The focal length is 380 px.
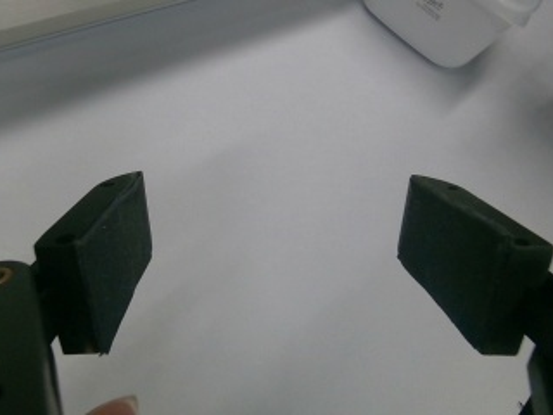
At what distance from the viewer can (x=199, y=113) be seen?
0.686ft

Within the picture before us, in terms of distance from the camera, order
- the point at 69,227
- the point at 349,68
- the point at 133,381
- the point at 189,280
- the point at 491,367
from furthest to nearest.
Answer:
the point at 349,68, the point at 491,367, the point at 189,280, the point at 133,381, the point at 69,227

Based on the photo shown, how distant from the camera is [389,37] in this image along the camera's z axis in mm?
298

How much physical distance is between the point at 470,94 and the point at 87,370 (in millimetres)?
317

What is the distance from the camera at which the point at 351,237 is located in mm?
212

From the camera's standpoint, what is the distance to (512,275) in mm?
78

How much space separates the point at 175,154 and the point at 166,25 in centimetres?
9.2

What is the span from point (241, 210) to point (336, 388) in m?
0.097

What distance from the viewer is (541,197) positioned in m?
0.284

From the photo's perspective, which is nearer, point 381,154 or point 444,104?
point 381,154

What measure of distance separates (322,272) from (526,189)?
18.4 cm

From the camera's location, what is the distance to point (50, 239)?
0.069 meters

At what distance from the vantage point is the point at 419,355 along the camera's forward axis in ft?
0.657

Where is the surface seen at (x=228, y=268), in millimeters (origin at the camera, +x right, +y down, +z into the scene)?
(-23, 30, 181)

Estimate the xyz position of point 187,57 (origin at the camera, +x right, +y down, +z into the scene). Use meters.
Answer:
(-0.054, -0.090, 0.222)

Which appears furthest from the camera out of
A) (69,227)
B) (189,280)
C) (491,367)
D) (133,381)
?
(491,367)

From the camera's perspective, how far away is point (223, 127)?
8.33 inches

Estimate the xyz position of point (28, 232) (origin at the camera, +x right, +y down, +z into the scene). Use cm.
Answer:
(-10.8, 1.1, 15.4)

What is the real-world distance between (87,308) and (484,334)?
8.3 centimetres

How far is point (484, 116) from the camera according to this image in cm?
29.8

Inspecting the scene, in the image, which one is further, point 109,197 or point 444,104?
point 444,104

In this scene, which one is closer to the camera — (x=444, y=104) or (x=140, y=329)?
(x=140, y=329)

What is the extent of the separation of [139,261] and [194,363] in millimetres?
82
